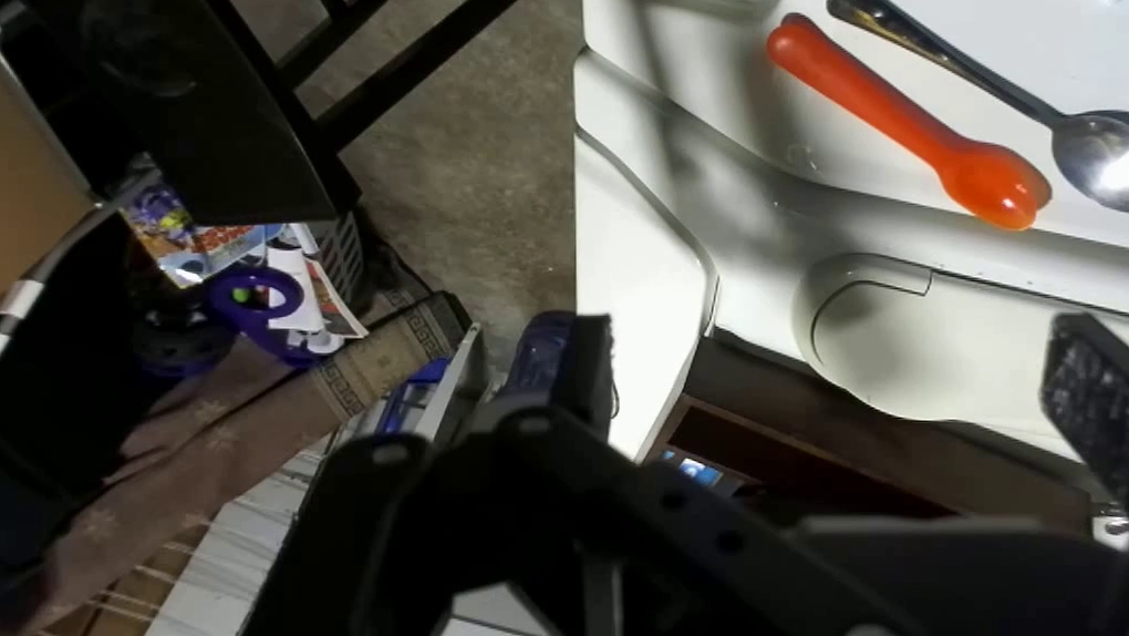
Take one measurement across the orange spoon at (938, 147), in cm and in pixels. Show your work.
Real size: about 15.8 cm
Endpoints: (768, 37), (1037, 211)
Apparent size = sqrt((1037 - 768)^2 + (211 - 37)^2) = 320 px
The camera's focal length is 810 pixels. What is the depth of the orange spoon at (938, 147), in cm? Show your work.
Depth = focal length * real size / apparent size = 810 * 15.8 / 320 = 40.0 cm
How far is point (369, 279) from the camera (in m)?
2.221
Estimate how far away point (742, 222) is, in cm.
48.4
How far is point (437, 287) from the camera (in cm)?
229.5
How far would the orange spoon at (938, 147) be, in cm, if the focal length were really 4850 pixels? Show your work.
Depth = focal length * real size / apparent size = 4850 * 15.8 / 320 = 239.5 cm
